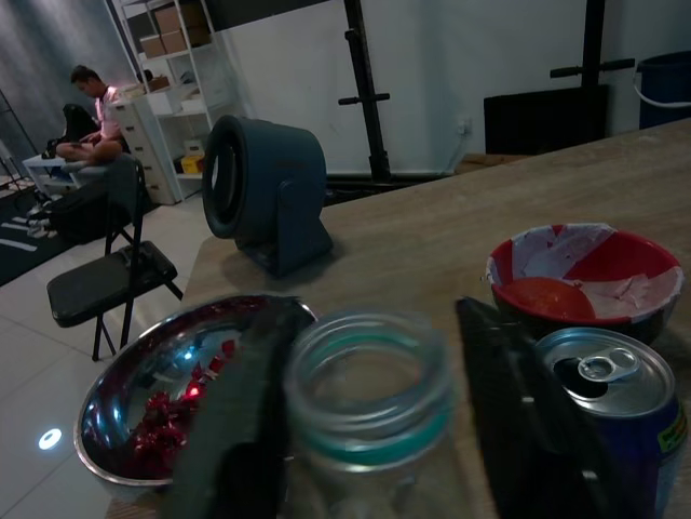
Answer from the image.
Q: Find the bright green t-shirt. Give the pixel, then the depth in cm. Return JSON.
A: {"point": null, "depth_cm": null}
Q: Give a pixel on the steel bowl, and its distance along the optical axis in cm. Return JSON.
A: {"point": [137, 415], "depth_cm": 31}
